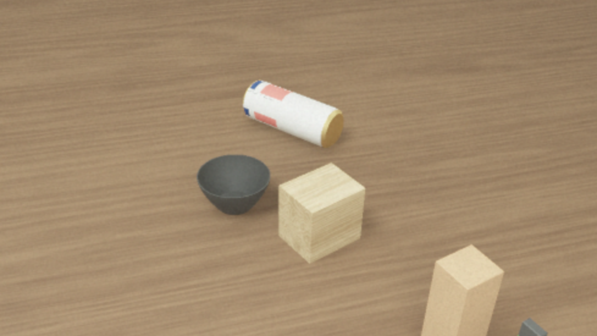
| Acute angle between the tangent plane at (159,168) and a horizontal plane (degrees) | 0 |
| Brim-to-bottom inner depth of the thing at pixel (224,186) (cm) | 4.0 |
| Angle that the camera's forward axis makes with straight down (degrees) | 54 |
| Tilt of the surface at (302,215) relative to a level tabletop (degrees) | 89 |
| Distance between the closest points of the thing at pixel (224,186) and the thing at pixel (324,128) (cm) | 10.4 |
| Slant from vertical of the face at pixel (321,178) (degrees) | 90 |
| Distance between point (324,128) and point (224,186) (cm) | 15.2 |
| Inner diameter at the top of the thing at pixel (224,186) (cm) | 8.2 |
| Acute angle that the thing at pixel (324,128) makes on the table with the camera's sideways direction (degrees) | 35 |
